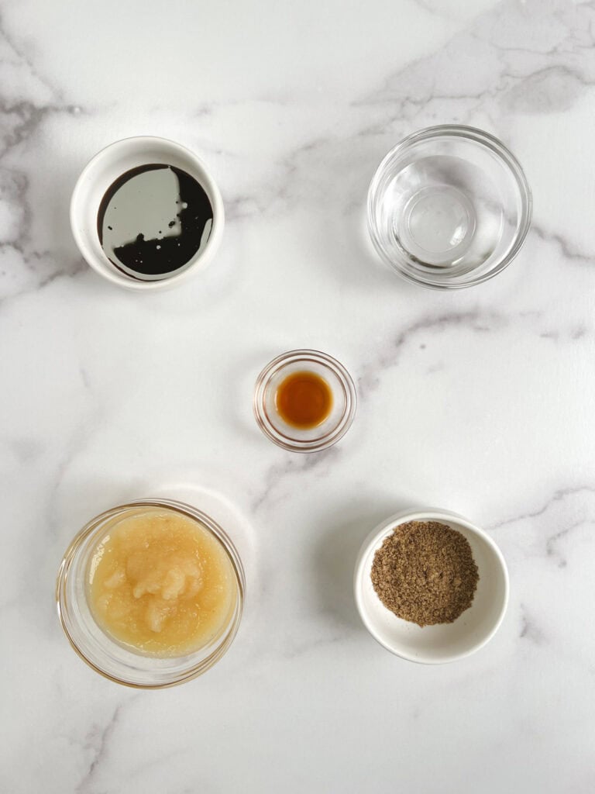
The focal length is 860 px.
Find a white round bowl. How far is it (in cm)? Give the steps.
Location: (442, 633)
Opposite edges: (357, 607), (507, 588)
Apparent size = √((507 − 357)² + (607 − 588)²) = 151 px
Real size ≈ 8.9 cm
Distance from the camera = focal length × real size ÷ apparent size = 860 × 8.9 ÷ 151 = 50.7 cm
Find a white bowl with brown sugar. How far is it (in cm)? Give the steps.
Location: (430, 585)
Opposite edges: (369, 534), (490, 637)
Apparent size = √((490 − 369)² + (637 − 534)²) = 159 px
Real size ≈ 9.4 cm
Distance from the camera = focal length × real size ÷ apparent size = 860 × 9.4 ÷ 159 = 50.8 cm
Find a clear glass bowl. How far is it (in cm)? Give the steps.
Location: (109, 648)
Opposite edges: (71, 543), (200, 673)
Apparent size = √((200 − 71)² + (673 − 543)²) = 183 px
Real size ≈ 10.6 cm
Distance from the camera = focal length × real size ÷ apparent size = 860 × 10.6 ÷ 183 = 49.8 cm
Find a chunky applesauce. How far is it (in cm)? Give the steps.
Location: (160, 584)
Opposite edges: (106, 534), (218, 633)
Apparent size = √((218 − 106)² + (633 − 534)²) = 149 px
Real size ≈ 8.4 cm
Distance from the camera = focal length × real size ÷ apparent size = 860 × 8.4 ÷ 149 = 48.5 cm
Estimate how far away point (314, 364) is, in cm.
51.7
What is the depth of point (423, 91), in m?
0.517
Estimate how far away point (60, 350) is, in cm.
51.8
